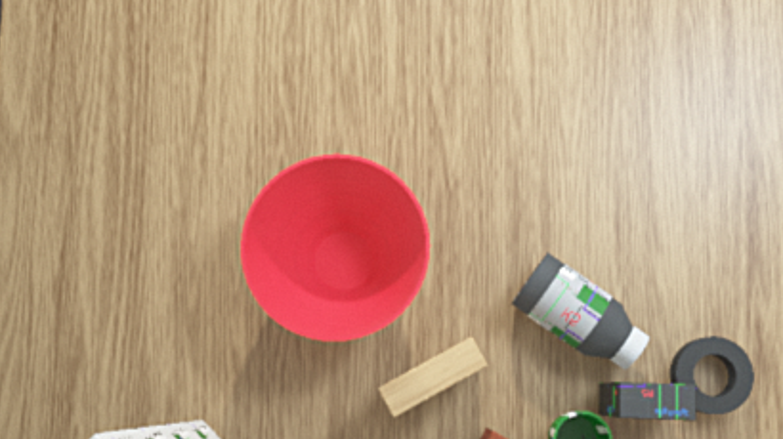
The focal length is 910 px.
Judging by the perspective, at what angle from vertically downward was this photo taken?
~11 degrees
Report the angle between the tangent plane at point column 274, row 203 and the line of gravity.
~24 degrees
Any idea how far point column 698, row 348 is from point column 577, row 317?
~0.10 m
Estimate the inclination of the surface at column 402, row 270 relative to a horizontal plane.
~59 degrees
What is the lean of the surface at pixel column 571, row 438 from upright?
~90 degrees
